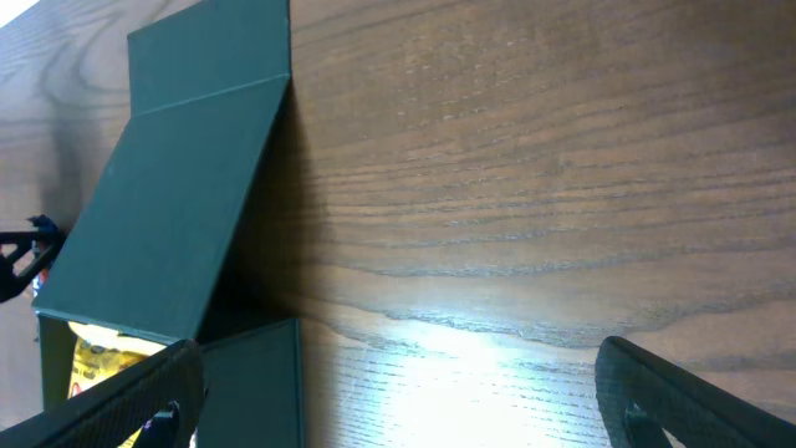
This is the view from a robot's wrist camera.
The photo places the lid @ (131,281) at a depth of 10.2 inches.
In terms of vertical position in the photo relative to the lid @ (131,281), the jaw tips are further down.
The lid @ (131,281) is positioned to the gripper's left.
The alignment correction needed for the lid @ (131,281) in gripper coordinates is 6.7 inches to the left and 2.8 inches down.
